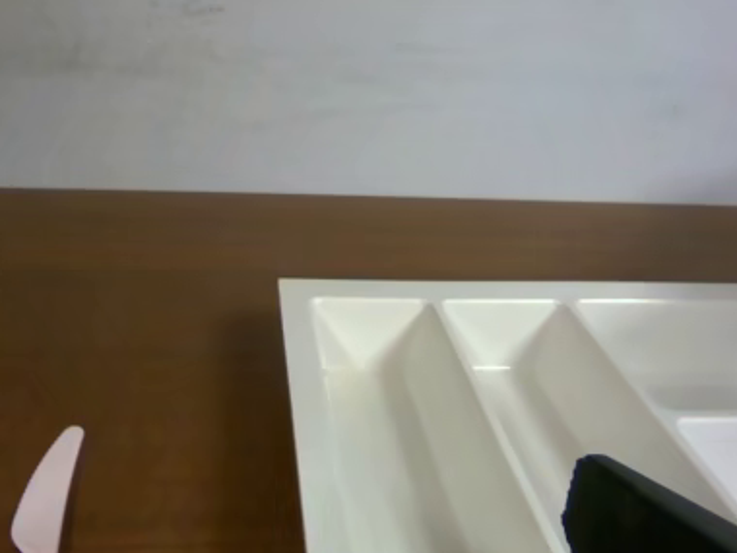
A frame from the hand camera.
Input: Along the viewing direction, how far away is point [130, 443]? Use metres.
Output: The depth is 0.312 m.
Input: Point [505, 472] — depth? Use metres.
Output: It's 0.284 m away.
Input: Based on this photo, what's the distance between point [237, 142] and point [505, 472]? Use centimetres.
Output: About 40.6 cm, straight-line.
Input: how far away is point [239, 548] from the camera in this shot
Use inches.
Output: Close to 10.7 in.
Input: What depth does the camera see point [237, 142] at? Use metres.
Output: Close to 0.580 m.
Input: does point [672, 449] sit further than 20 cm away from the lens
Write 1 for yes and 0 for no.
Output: 1
